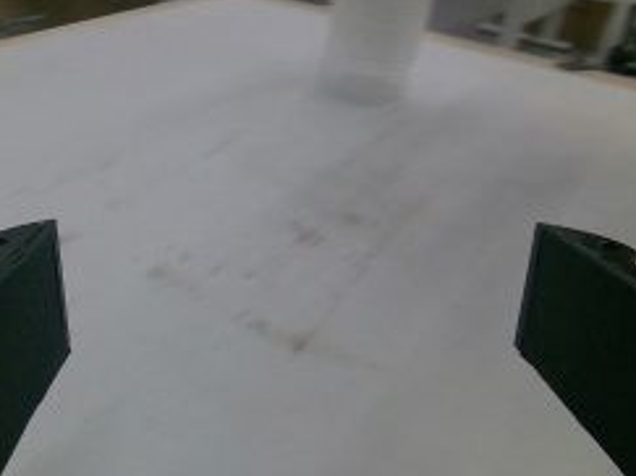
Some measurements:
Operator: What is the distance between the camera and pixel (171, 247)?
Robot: 0.255 m
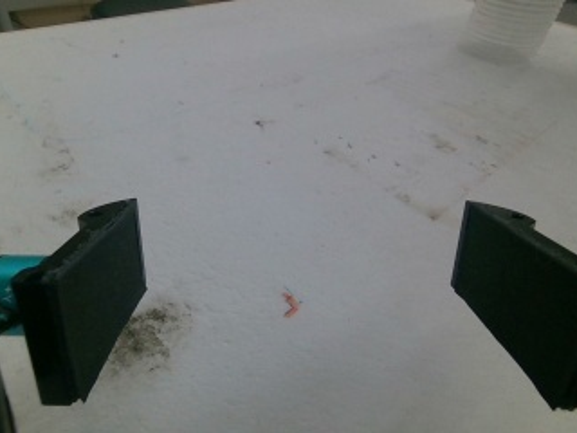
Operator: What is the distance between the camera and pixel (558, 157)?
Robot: 0.262 m
